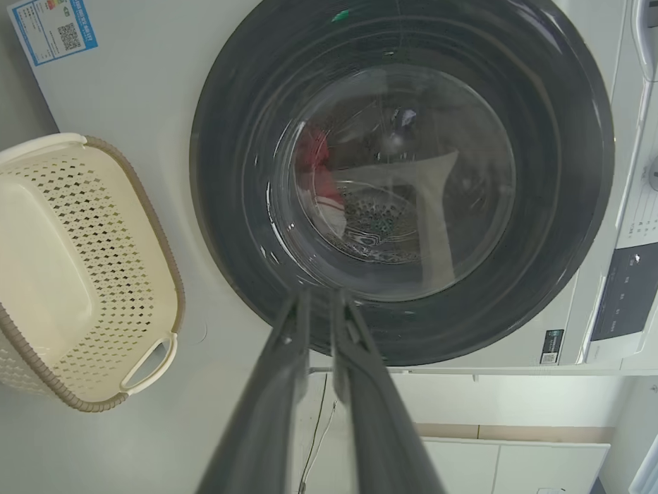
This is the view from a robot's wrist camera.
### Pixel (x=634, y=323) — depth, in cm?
38.4cm, roughly.

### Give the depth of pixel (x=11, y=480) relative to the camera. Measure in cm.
Estimated at 39.7cm.

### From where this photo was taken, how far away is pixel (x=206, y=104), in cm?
Looks like 30.4cm.

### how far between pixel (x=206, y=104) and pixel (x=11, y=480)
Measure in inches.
Around 20.0in.

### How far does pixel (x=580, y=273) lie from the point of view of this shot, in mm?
I'd estimate 355mm.

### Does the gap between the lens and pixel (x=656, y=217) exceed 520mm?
no

